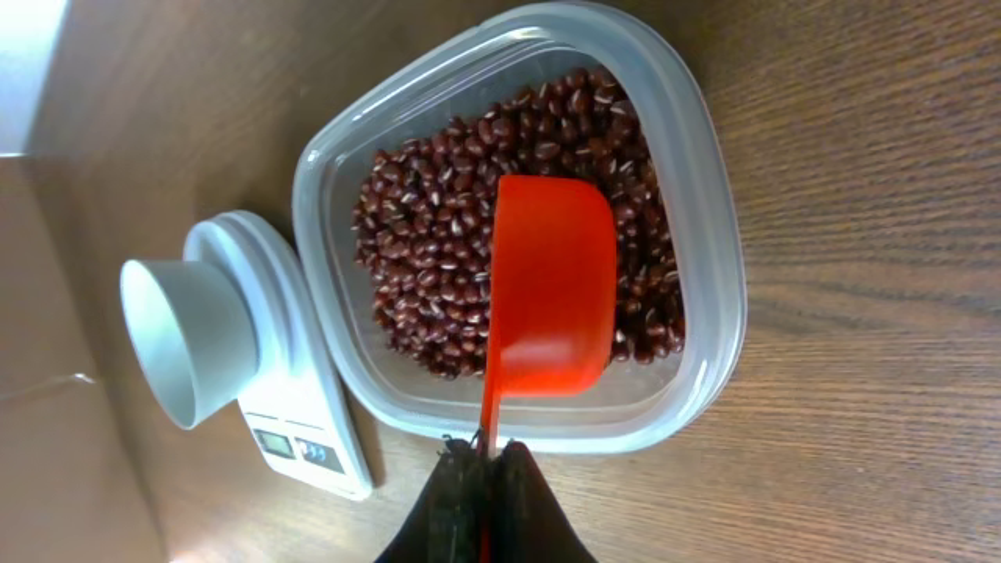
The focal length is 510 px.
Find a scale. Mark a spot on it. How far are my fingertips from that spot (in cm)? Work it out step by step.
Where the fingertips would meet: at (495, 467), depth ≈ 9.5 cm
Scale: at (293, 407), depth ≈ 37.3 cm
Forward = object depth − fingertip depth = 37.3 − 9.5 = 27.8 cm
Right of the fingertips ≈ -14.9 cm
Down from the fingertips ≈ 5.8 cm
Total distance = √(forward² + right² + down²) = √(27.8² + (-14.9)² + 5.8²) = 32.1 cm
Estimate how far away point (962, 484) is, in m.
0.15
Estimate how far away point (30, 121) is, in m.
0.80
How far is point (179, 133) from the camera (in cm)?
44.6
